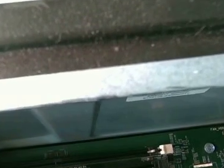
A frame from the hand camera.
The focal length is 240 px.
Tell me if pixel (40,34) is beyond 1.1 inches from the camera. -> Yes
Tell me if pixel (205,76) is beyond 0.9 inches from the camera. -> Yes
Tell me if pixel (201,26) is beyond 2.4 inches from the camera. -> No
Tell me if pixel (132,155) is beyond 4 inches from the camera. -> Yes
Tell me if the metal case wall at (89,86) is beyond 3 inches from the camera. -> No
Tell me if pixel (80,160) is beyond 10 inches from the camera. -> No
